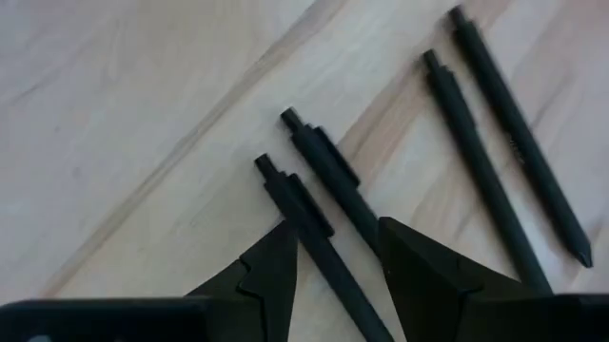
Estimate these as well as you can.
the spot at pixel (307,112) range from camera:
0.131 metres
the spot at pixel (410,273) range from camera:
0.079 metres
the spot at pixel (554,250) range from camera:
0.162 metres
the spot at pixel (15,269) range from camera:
0.103 metres
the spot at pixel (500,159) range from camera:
0.155 metres
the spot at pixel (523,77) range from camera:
0.162 metres
